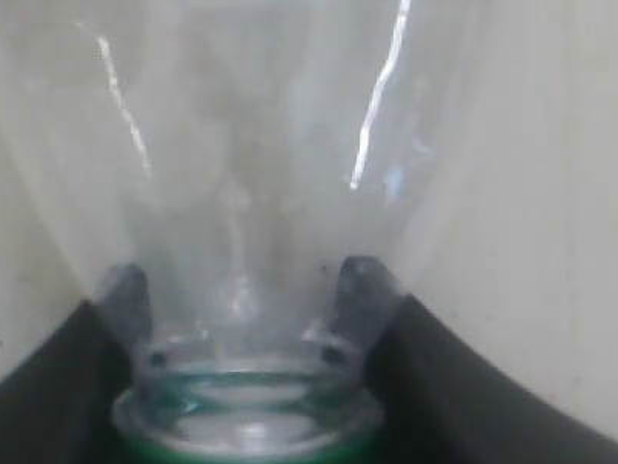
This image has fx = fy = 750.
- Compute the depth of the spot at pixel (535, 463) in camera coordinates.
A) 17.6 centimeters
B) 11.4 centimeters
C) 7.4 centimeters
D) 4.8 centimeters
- C
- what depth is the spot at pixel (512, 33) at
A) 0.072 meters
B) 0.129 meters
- B
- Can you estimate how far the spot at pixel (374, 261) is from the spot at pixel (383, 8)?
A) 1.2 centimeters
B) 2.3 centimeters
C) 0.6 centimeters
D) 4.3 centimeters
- D
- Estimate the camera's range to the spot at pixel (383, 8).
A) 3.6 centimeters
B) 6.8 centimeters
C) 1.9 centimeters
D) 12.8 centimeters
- D
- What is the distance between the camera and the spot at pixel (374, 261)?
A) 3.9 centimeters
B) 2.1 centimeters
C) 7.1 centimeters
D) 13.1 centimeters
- D
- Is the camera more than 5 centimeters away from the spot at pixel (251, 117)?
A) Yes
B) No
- A
